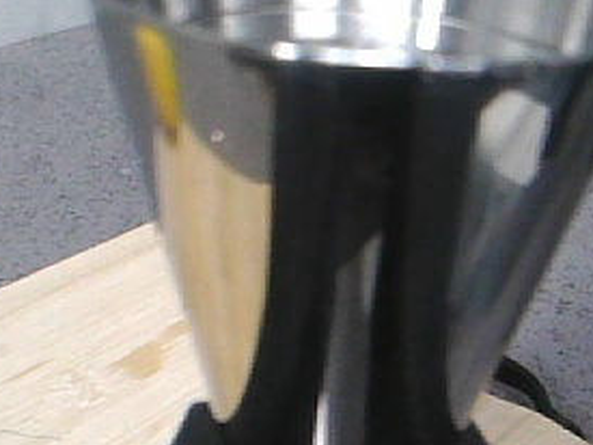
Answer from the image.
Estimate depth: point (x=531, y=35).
0.112m
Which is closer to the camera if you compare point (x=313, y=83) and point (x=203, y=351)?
Point (x=313, y=83)
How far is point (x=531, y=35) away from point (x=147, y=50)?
0.052m
